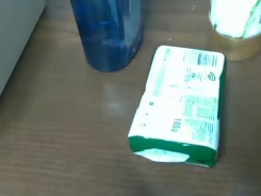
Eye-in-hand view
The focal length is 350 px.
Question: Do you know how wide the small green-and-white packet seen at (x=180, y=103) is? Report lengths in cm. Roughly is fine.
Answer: About 5 cm across.

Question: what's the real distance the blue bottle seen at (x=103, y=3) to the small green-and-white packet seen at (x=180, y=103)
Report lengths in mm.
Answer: 87 mm

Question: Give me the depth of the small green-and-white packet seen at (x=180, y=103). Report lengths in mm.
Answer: Somewhere near 229 mm.

